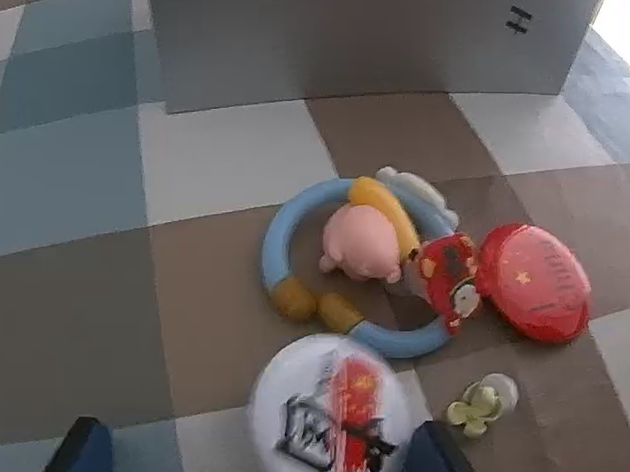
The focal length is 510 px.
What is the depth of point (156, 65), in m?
0.197
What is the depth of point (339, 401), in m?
0.114
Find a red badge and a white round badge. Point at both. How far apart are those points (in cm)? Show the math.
Red badge: at (531, 277), depth ≈ 13.6 cm
White round badge: at (329, 411), depth ≈ 11.3 cm
Offset across the image ≈ 7.3 cm
Depth offset = 13.6 - 11.3 = 2.3 cm
Total distance = √(offset across the image² + depth offset²) = √(7.3² + 2.3²) = 7.7 cm
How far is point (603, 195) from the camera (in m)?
0.164
